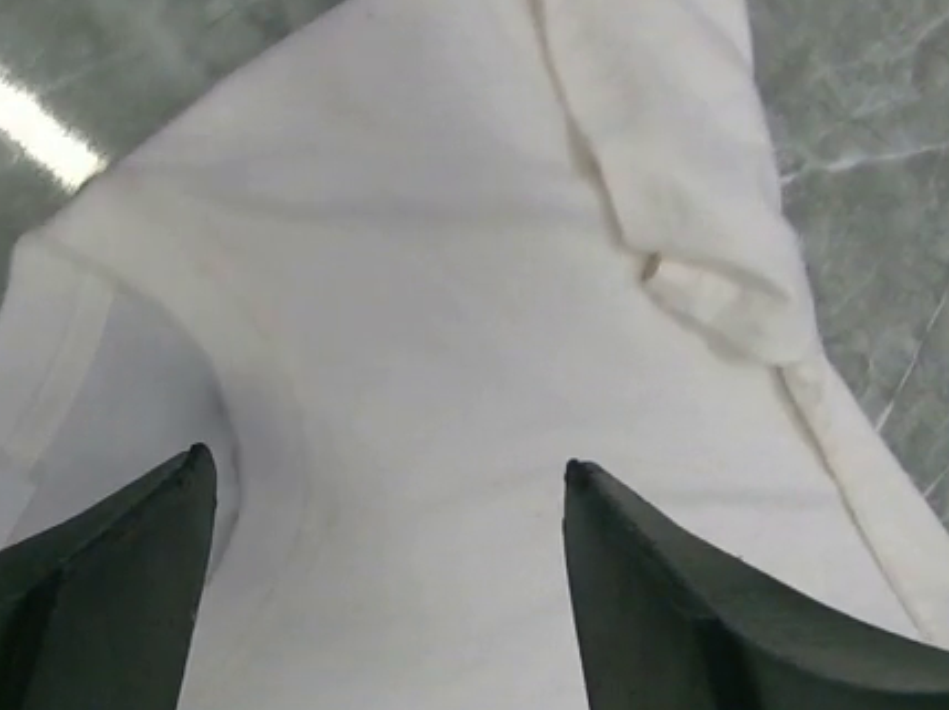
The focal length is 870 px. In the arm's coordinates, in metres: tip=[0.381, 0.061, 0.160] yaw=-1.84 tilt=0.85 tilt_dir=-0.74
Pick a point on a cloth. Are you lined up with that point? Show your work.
Cloth: pixel (472, 246)
Going straight down, the gripper lands at: (197, 368)
Error right in the image ≈ 0.099 m
Error up in the image ≈ 0.040 m
Image right, in the arm's axes = (cos(yaw), sin(yaw)) = (cos(-1.84), sin(-1.84)) = (-0.266, -0.964)
Image up, in the arm's axes = (-sin(yaw), cos(yaw)) = (0.964, -0.266)
Move = error right × image right + error up × image up = 0.099 × (-0.266, -0.964) + 0.040 × (0.964, -0.266) = (0.012, -0.106) m
Goal = tip + move = (0.381, 0.061) + (0.012, -0.106) = (0.393, -0.045) m
Length of the move = √(0.012² + (-0.106)²) = 0.107 m
Lined up (within 0.02 m)? 0.107 ≥ 0.02, so no
